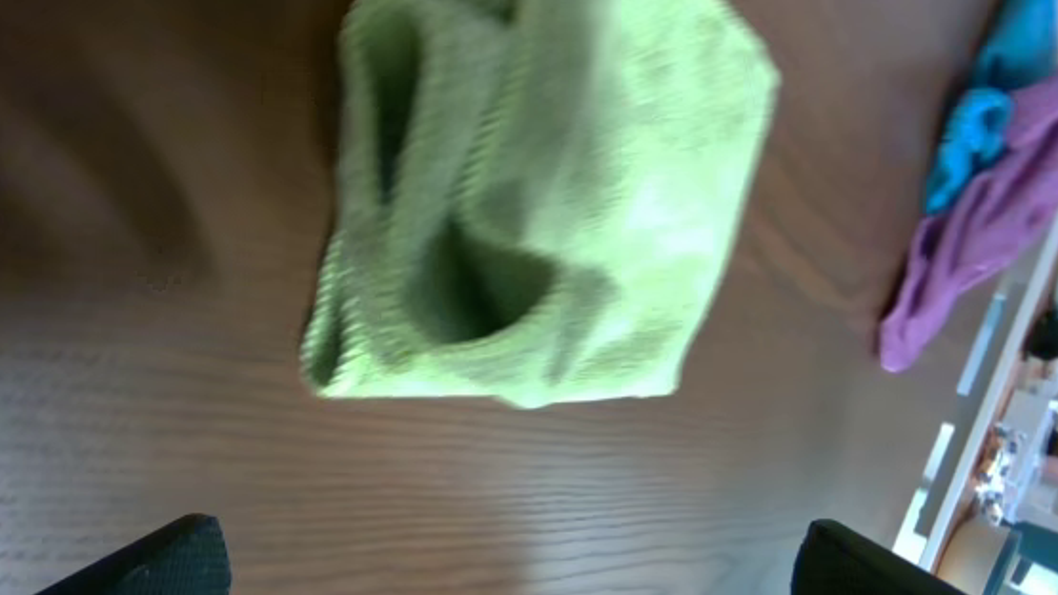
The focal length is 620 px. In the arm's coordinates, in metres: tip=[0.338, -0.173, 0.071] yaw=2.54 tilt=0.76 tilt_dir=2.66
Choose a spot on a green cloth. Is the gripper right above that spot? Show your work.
Green cloth: at (557, 105)
Going straight down, the gripper lands at: (265, 373)
Error right in the picture ~ 0.055 m
Error up in the picture ~ 0.062 m
Picture right, in the arm's axes = (cos(yaw), sin(yaw)) = (cos(2.54), sin(2.54)) = (-0.824, 0.566)
Picture up, in the arm's axes = (-sin(yaw), cos(yaw)) = (-0.566, -0.824)
Move = error right * picture right + error up * picture up = 0.055 * (-0.824, 0.566) + 0.062 * (-0.566, -0.824) = (-0.080, -0.020) m
Target = tip + move = (0.338, -0.173) + (-0.080, -0.020) = (0.258, -0.193) m
Length of the move = sqrt((-0.080)**2 + (-0.020)**2) = 0.082 m
Lined up (within 0.02 m)? 0.082 >= 0.02, so no
